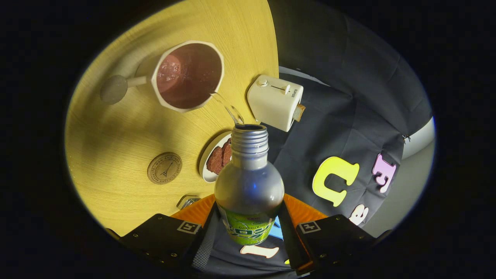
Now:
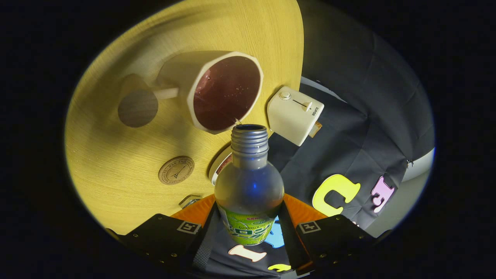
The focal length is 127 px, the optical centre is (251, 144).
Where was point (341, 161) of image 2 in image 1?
[335, 143]
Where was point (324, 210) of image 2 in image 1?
[326, 195]
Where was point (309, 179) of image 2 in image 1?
[305, 165]
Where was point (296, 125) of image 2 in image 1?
[278, 110]
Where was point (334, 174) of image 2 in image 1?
[330, 157]
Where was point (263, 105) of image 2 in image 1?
[243, 95]
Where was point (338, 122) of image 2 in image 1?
[324, 105]
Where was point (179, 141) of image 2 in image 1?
[161, 136]
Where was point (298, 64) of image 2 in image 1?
[273, 53]
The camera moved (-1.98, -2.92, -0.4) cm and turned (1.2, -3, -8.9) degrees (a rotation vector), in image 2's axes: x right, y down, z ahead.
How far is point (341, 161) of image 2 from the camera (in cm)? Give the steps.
In image 1: (335, 143)
Lens distortion: too large to triangulate
Depth ≈ 61.6 cm
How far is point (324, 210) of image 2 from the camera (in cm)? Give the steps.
In image 1: (326, 195)
Lens distortion: too large to triangulate
Depth ≈ 54.2 cm
